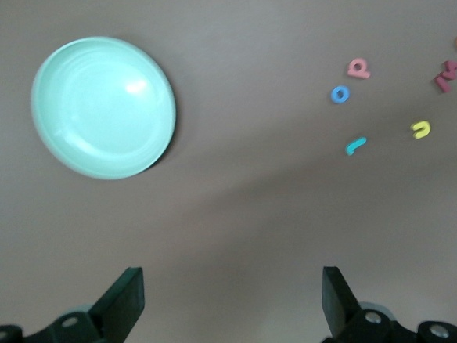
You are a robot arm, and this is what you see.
Measure the gap from the fingertips to the green plate at (103, 104).
(A) 22.9cm
(B) 37.9cm
(C) 62.7cm
(B) 37.9cm
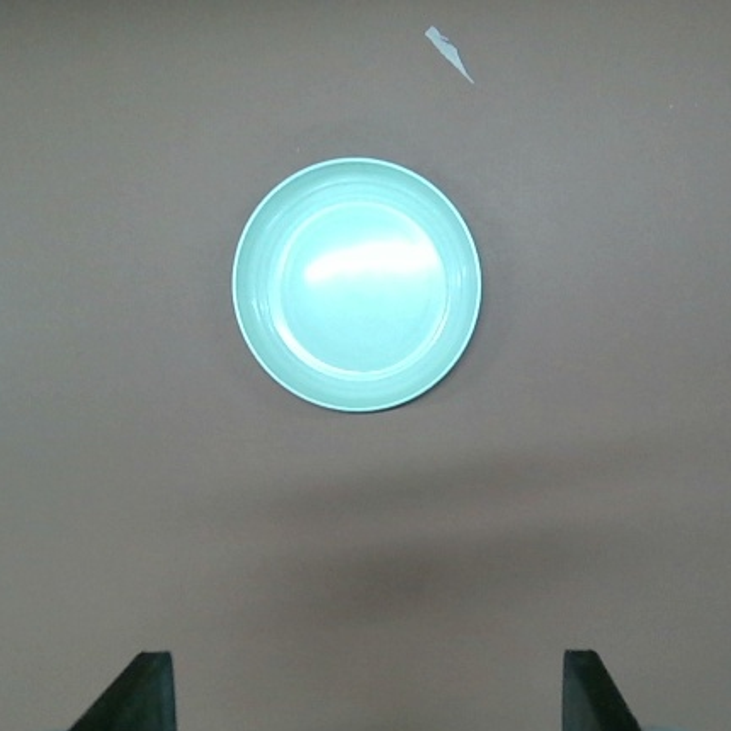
Measure the gap from the fingertips to the green plate at (356, 267).
(A) 88.1cm
(B) 19.8cm
(C) 41.8cm
(C) 41.8cm
